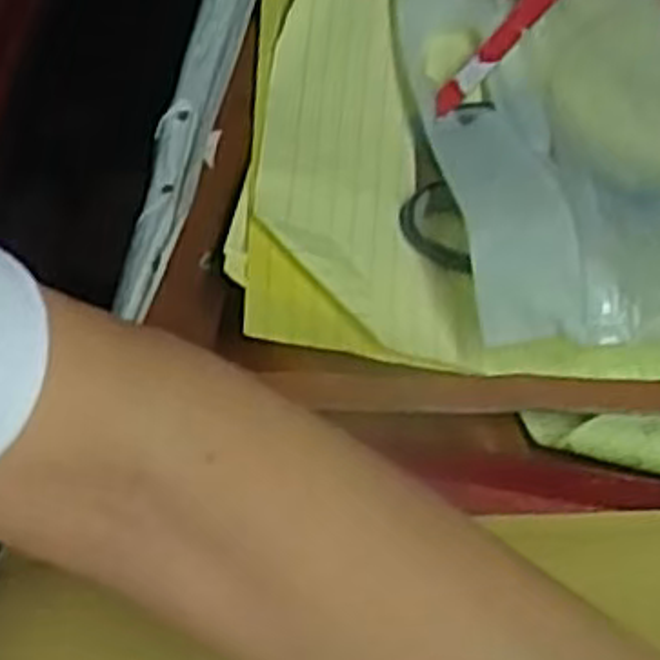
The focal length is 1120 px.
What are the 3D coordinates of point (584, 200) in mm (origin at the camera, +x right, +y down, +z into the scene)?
(99, -51, 453)

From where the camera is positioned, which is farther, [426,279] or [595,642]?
[426,279]

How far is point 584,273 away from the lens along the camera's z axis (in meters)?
0.426

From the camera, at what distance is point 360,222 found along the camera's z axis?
0.464 metres

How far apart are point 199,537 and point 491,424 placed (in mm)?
187

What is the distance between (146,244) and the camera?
45.5 cm

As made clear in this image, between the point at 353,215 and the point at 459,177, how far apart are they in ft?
0.148

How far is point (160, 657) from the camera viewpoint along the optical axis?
351mm

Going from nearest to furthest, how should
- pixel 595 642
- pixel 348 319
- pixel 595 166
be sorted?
pixel 595 642
pixel 348 319
pixel 595 166

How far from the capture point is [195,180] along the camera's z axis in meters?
0.468

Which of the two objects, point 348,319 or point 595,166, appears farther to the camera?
point 595,166

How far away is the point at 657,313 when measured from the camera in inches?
16.98

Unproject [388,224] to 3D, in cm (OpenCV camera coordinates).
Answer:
(2.3, -4.4, 46.7)

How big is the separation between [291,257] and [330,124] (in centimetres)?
7.7

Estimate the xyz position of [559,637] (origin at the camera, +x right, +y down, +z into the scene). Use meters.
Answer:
(0.054, 0.073, 0.276)

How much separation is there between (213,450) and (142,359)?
1.06 inches

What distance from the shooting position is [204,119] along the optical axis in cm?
48.4

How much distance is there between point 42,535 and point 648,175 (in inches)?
12.55

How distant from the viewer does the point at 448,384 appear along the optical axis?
1.405 ft

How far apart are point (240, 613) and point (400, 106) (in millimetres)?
285

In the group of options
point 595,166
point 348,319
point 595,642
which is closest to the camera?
point 595,642

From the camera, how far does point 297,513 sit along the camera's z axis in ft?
0.865
